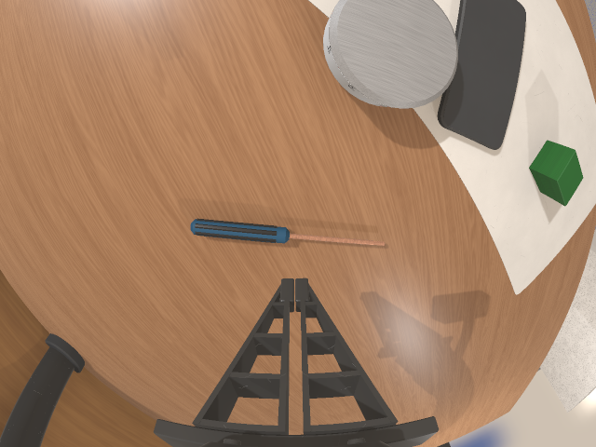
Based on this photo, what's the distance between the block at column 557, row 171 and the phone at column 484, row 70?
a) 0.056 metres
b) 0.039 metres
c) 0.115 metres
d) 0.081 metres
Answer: c) 0.115 metres
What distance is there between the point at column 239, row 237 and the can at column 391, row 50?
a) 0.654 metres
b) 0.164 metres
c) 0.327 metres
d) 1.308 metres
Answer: b) 0.164 metres
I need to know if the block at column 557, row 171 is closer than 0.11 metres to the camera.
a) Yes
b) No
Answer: b) No
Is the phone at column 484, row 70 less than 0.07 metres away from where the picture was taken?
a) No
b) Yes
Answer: a) No
